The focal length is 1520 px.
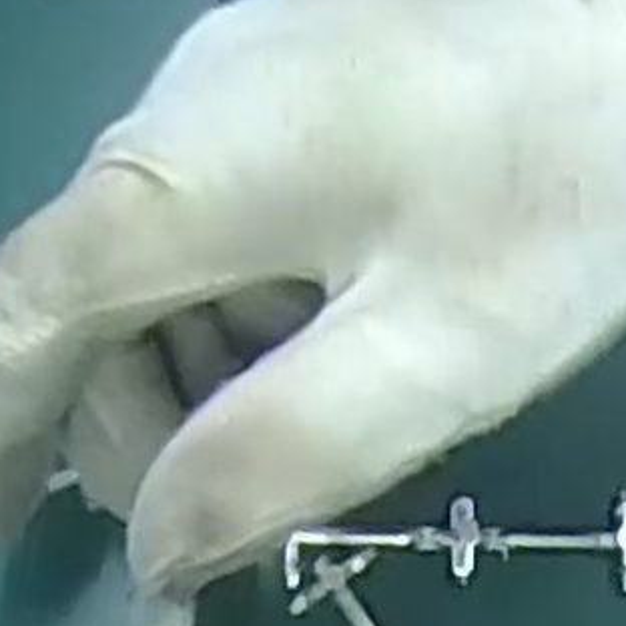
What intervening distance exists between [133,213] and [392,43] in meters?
0.04

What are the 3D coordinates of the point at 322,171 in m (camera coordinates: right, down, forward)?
(0.001, -0.020, 0.210)

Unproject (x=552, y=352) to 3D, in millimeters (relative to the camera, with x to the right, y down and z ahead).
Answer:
(34, 6, 217)

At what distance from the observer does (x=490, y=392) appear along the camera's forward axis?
0.22m

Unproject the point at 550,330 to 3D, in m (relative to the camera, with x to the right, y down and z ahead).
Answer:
(0.034, 0.002, 0.216)

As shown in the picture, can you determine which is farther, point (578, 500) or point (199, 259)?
point (578, 500)

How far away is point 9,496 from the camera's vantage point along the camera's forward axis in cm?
23.7

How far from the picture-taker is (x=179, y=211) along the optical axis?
0.21m

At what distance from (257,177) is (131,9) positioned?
0.15 meters

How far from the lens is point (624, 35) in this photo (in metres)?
0.22

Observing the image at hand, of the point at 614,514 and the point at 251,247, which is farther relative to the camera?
the point at 614,514

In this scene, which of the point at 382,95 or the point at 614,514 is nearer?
the point at 382,95

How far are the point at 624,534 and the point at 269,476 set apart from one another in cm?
10.2

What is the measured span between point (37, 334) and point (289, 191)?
0.04 m

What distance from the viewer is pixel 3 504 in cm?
23.8

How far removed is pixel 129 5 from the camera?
35.1cm

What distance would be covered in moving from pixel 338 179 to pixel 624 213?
1.68 inches

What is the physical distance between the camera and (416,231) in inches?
8.38

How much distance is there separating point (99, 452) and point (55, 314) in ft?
0.12

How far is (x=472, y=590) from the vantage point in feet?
0.96

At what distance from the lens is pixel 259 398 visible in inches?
8.56
